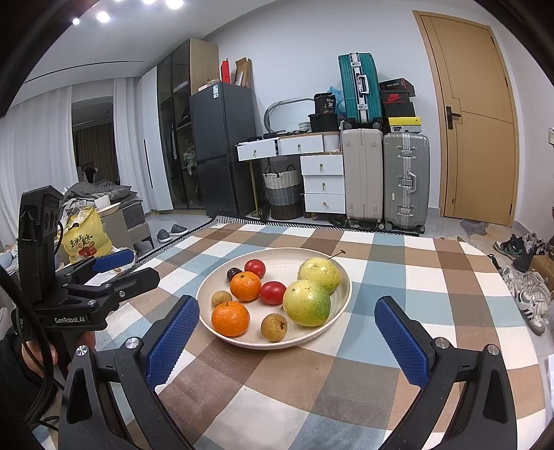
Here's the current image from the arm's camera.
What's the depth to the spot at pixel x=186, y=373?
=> 16.6 centimeters
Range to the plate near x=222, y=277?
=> 30.6 centimeters
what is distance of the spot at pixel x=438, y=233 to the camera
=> 139.0 centimeters
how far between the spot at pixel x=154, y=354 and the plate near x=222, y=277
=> 25.6 centimeters
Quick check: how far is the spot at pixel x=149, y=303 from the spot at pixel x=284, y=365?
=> 24.1 centimeters
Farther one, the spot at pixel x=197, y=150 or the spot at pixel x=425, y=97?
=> the spot at pixel x=197, y=150
